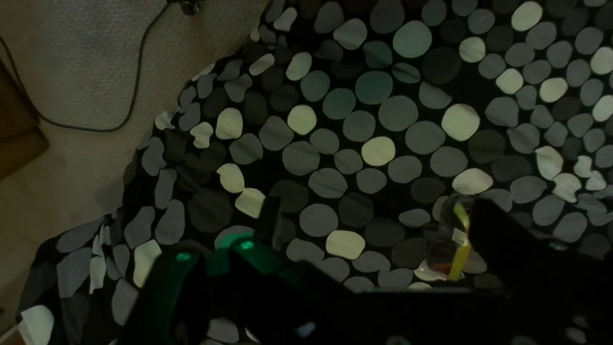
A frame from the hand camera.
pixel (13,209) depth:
59.4 in
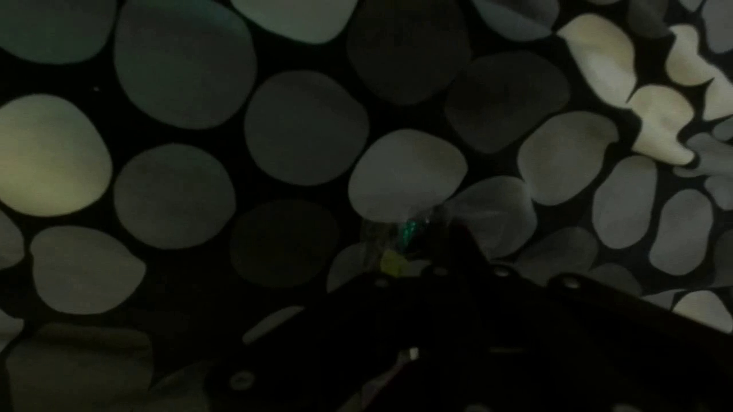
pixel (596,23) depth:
6.4 in
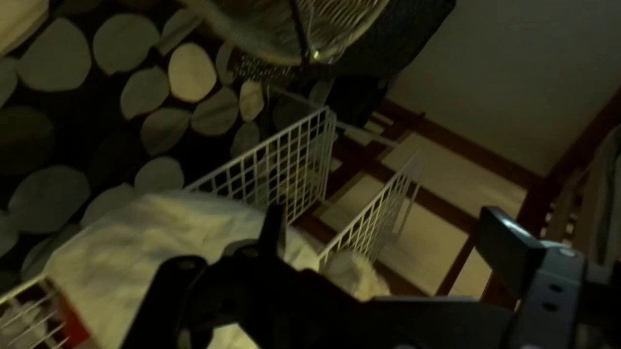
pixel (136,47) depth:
18.4 in
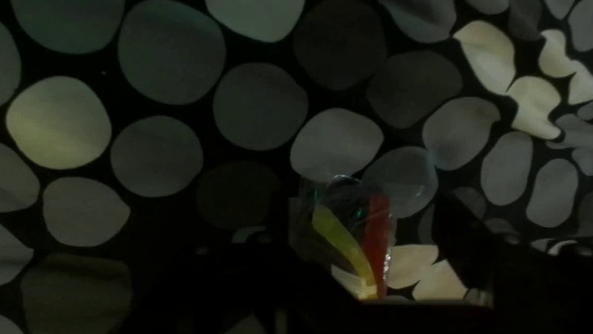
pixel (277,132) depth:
7.1 in
